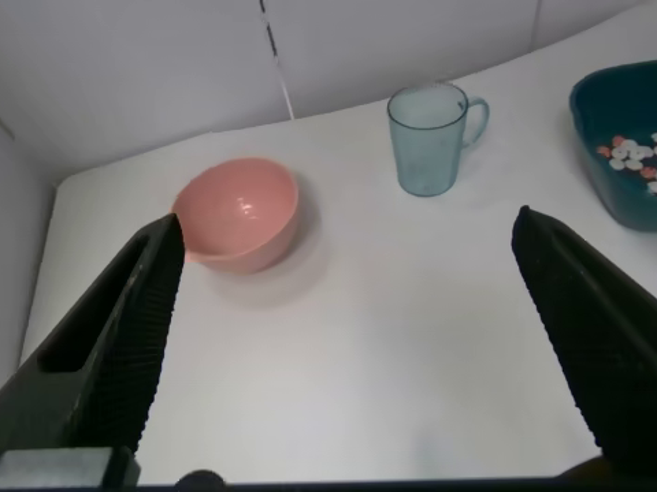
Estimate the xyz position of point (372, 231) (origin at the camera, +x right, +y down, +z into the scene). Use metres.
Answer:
(0.052, -0.017, 0.519)

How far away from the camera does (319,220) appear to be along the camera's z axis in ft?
1.784

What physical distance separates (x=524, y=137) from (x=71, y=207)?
25.47 inches

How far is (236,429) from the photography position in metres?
0.408

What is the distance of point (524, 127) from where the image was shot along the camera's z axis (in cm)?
58.2

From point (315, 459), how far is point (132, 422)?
0.336m

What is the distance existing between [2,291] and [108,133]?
0.946 ft

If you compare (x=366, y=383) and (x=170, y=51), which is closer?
(x=366, y=383)

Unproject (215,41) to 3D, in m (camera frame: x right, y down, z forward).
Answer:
(-0.156, -0.283, 0.602)

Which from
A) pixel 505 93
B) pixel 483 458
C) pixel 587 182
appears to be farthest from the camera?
pixel 505 93

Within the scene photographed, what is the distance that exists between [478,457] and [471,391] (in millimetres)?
54

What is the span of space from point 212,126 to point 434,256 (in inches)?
16.49

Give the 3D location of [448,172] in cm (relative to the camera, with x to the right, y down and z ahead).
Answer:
(13.7, -8.4, 51.0)

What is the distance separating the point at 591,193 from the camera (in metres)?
0.501

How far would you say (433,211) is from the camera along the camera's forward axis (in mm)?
523

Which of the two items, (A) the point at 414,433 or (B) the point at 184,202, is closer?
(A) the point at 414,433

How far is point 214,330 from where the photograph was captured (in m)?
0.476

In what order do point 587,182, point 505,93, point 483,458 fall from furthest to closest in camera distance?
1. point 505,93
2. point 587,182
3. point 483,458

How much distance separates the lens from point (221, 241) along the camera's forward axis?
1.742 feet

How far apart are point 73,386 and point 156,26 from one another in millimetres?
620

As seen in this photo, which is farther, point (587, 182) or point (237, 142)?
point (237, 142)

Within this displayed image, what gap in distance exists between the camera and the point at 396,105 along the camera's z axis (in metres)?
0.499

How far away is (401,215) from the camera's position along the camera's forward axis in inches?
20.77
